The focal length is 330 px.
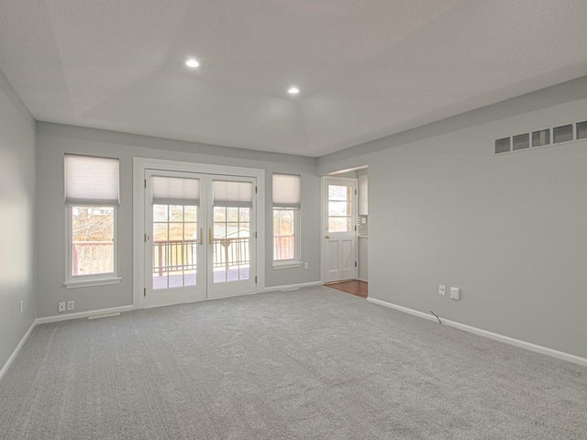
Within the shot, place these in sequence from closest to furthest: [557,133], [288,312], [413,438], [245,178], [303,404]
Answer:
[413,438] < [303,404] < [557,133] < [288,312] < [245,178]

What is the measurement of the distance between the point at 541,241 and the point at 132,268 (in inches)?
195

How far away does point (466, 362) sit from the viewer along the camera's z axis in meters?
2.95

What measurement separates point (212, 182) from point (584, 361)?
4.93m

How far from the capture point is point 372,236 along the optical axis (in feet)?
16.9

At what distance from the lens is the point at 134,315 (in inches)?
172

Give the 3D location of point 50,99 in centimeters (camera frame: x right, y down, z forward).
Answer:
(-255, -127, 343)

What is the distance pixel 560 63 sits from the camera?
2.62 m

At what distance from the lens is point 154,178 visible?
191 inches

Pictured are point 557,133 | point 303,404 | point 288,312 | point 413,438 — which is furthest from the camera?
point 288,312

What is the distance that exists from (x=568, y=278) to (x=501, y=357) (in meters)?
0.95

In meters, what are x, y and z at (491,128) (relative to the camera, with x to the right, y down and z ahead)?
(2.15, -0.99, 3.55)

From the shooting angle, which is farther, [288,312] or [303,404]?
[288,312]

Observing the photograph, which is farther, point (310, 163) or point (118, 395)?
point (310, 163)

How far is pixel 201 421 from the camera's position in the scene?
6.88 feet

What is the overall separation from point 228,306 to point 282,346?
5.69 feet

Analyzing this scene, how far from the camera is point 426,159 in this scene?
14.0 feet

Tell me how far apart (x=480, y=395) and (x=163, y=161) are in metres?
4.68

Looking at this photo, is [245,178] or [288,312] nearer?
[288,312]

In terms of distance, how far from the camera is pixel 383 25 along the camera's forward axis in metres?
2.57

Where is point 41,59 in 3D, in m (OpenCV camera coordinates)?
(-2.08, -1.33, 2.70)

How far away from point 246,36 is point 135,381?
2981 millimetres

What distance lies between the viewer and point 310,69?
11.1 feet
